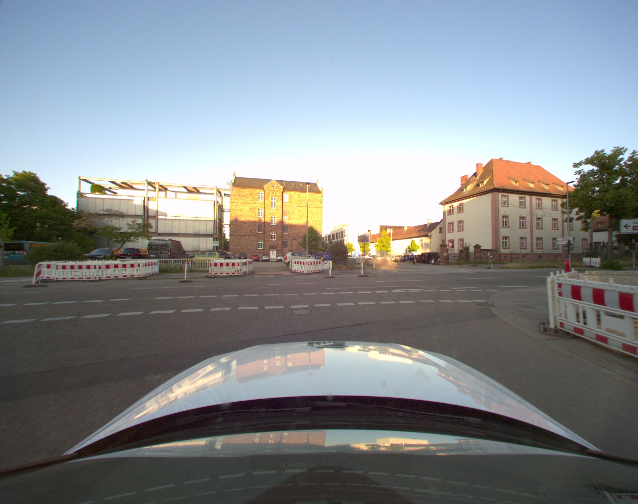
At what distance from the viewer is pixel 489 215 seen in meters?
38.2

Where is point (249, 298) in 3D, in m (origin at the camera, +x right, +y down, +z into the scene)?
(-2.37, 1.51, 7.64)

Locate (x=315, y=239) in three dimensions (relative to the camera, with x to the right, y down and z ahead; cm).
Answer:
(-170, -237, 5352)

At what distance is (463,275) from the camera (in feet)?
57.7

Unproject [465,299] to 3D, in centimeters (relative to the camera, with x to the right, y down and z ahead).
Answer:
(470, 161, 789)

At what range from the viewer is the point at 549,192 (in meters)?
39.4

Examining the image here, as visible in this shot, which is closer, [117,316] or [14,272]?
[117,316]

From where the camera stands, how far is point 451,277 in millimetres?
15757

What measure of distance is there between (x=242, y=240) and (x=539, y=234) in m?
57.3

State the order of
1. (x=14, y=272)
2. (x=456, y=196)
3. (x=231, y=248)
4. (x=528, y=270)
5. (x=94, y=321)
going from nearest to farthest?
(x=94, y=321) → (x=14, y=272) → (x=528, y=270) → (x=456, y=196) → (x=231, y=248)

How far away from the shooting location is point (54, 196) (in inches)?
1647

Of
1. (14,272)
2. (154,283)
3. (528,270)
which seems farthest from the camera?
(528,270)

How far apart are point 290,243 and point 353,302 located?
5274 cm

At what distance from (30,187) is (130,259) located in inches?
1632

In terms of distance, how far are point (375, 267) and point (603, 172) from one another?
2524 centimetres

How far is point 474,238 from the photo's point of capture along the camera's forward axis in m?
40.7

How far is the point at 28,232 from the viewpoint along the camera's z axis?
125 ft

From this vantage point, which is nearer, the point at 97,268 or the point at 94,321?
the point at 94,321

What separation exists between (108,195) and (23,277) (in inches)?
1713

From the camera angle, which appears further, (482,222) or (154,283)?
(482,222)

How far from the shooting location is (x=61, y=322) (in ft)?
16.4

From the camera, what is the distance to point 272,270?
22221 millimetres

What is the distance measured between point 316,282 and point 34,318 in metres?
9.52
